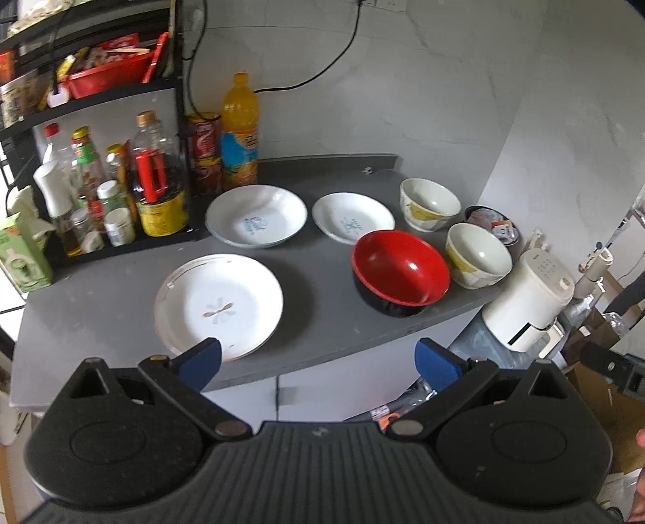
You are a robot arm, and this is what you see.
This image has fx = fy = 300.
- orange soft-drink bottle (x, y): <240, 129>
